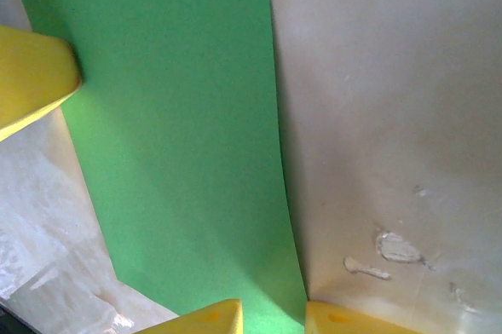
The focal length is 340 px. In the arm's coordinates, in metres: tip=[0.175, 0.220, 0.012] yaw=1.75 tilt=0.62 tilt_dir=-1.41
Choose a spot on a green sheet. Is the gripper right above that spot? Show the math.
Green sheet: at (173, 121)
Going straight down, the gripper lands at: (284, 306)
Offset right in the picture ≈ -0.037 m
Offset up in the picture ≈ 0.049 m
Picture right, in the arm's axes = (cos(yaw), sin(yaw)) = (cos(1.75), sin(1.75)) = (-0.178, 0.984)
Picture up, in the arm's axes = (-sin(yaw), cos(yaw)) = (-0.984, -0.178)
Move = offset right · picture right + offset up · picture up = -0.037 · (-0.178, 0.984) + 0.049 · (-0.984, -0.178) = (-0.042, -0.045) m
New position = tip + move = (0.175, 0.220) + (-0.042, -0.045) = (0.133, 0.175) m
Length of the move = √((-0.042)² + (-0.045)²) = 0.062 m
Lined up (within 0.02 m)? 0.062 ≥ 0.02, so no
